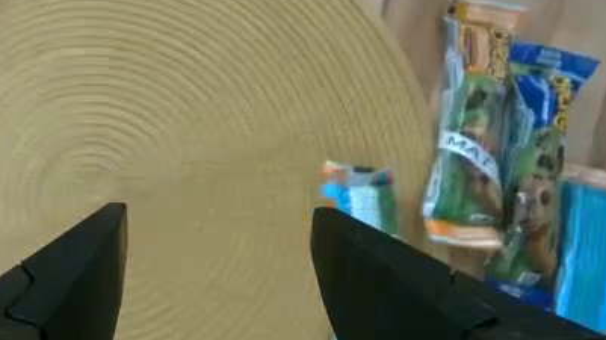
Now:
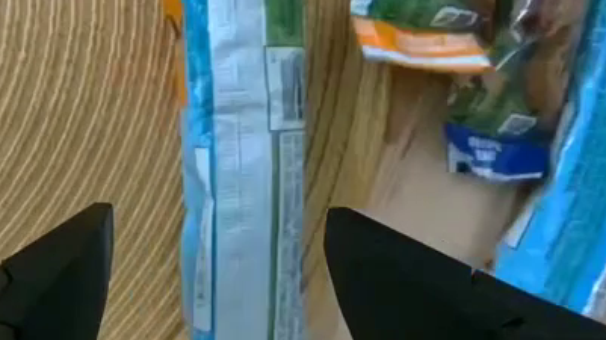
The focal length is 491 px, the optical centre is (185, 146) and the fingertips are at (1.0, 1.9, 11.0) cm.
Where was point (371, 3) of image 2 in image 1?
[433, 210]
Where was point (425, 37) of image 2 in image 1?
[466, 229]
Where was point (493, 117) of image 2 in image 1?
[512, 273]
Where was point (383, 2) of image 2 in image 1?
[439, 210]
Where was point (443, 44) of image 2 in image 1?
[476, 233]
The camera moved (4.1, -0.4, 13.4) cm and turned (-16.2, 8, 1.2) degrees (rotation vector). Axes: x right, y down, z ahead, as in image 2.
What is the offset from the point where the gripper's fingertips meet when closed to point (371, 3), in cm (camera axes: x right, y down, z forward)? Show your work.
Same point in image 1: (433, 210)
Lens distortion: small
Without the rotation = (433, 210) rotated by (16.2, -8, -1.2) degrees = (353, 66)
Parallax in y = 66 - 3 = 63 px
Pixels from centre = 66 - 146 = -80 px
Depth = (focal length * move down - pixels from centre * move ahead) / parallax = (491 * (-0.4) - (-80) * 13.4) / 63 = (-196.4 - (-1072)) / 63 = 875.6 / 63 = 13.9 cm
Right of the camera = (x - centre x) * depth / focal length = (371 - 185) * 13.9 / 491 = 5.3 cm
Down from the camera = (y - centre y) * depth / focal length = (3 - 146) * 13.9 / 491 = -4.0 cm
Offset = (right, down, depth) - fingertips = (5.3, -4.0, 13.9) - (1.0, 1.9, 11.0) = (4.3, -5.9, 2.9) cm
Between the fingers? no
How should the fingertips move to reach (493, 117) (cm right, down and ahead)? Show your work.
Same point in image 1: (512, 273)
Lens distortion: small
Without the rotation = (512, 273) rotated by (16.2, -8, -1.2) degrees = (414, 122)
Parallax in x = 414 - 493 = -79 px
Pixels from centre = 414 - 185 = 229 px
Depth = (focal length * move right - pixels from centre * move ahead) / parallax = (491 * 4.1 - 229 * 13.4) / (-79) = (2013.1 - 3068.6) / (-79) = -1055.5 / (-79) = 13.4 cm
Right of the camera = (x - centre x) * depth / focal length = (493 - 185) * 13.4 / 491 = 8.4 cm
Down from the camera = (y - centre y) * depth / focal length = (117 - 146) * 13.4 / 491 = -0.8 cm
Offset = (right, down, depth) - fingertips = (8.4, -0.8, 13.4) - (1.0, 1.9, 11.0) = (7.4, -2.7, 2.4) cm
Between the fingers? no
